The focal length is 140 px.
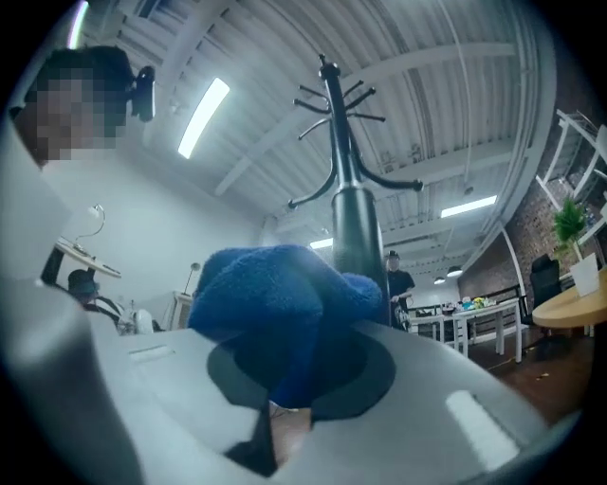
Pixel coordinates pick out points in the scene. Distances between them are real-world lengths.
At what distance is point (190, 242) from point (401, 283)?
338.9cm

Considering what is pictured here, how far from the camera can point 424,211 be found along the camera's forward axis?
2753 millimetres

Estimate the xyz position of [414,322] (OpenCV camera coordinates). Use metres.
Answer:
(1.765, 1.340, 1.803)

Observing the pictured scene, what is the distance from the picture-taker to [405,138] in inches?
61.06

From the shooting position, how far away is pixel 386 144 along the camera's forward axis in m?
1.707

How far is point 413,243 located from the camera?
3472mm

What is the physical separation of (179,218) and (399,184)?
2.981m

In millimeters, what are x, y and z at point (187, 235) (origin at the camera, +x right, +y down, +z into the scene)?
(-2082, -86, 2086)

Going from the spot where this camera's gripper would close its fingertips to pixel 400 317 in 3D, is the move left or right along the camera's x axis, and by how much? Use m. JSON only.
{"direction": "right", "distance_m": 1.055}

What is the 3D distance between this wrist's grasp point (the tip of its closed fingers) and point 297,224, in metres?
3.105

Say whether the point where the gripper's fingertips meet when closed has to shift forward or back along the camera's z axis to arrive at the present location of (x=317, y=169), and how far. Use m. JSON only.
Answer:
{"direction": "forward", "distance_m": 2.184}

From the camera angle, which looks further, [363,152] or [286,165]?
[286,165]

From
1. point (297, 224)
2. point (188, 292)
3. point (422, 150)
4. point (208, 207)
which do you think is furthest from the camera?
point (297, 224)

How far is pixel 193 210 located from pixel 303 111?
7.978ft

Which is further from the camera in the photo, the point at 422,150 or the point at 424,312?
the point at 424,312

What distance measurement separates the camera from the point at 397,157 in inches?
72.45

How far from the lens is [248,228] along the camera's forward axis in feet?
10.297

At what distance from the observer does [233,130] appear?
67.84 inches

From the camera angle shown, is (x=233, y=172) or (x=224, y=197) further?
(x=224, y=197)

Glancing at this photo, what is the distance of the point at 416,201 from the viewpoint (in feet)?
8.358

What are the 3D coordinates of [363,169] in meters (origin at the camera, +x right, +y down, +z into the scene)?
(0.084, -0.104, 0.188)

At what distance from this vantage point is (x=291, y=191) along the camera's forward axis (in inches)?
111.07

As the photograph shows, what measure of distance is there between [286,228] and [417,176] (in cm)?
281.2

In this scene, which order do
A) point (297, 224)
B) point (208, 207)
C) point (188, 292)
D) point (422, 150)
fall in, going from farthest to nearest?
point (297, 224), point (208, 207), point (188, 292), point (422, 150)

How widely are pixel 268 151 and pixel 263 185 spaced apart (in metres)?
0.792

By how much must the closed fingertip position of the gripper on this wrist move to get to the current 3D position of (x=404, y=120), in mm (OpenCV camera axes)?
(1311, -1644, 1231)

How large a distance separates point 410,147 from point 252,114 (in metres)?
2.323
